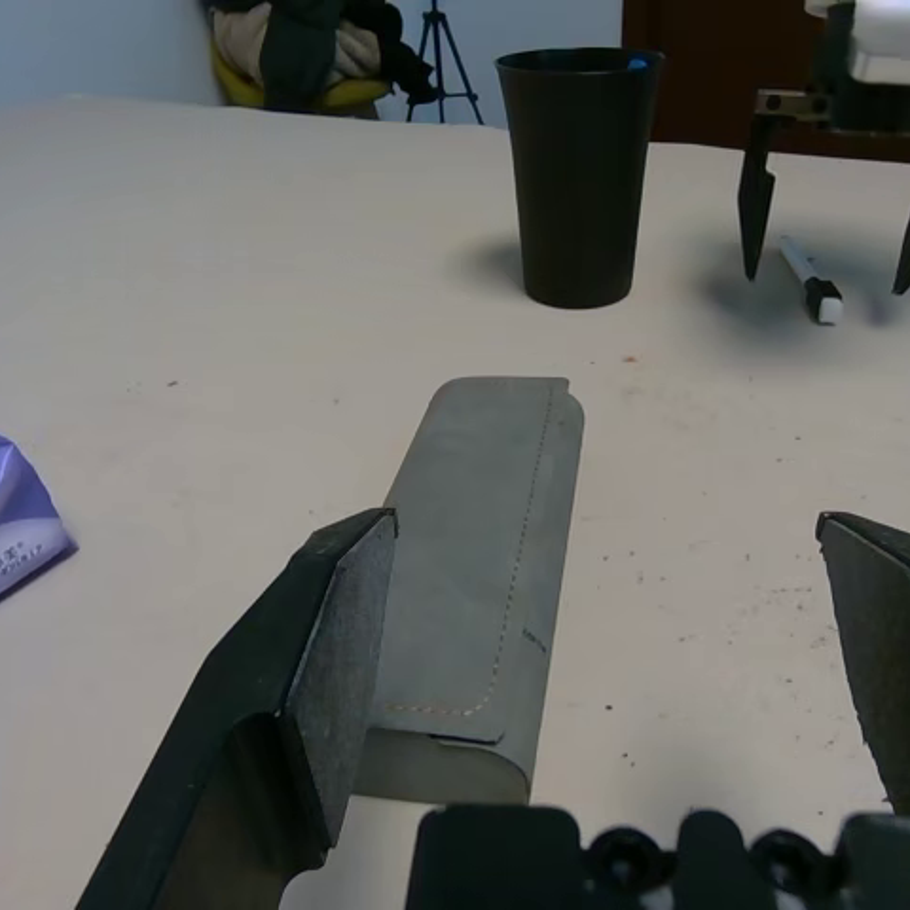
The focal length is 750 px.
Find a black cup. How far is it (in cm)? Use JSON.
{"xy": [581, 105], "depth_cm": 32.4}
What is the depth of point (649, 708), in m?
0.192
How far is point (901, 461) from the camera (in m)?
0.276
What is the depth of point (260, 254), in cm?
47.1
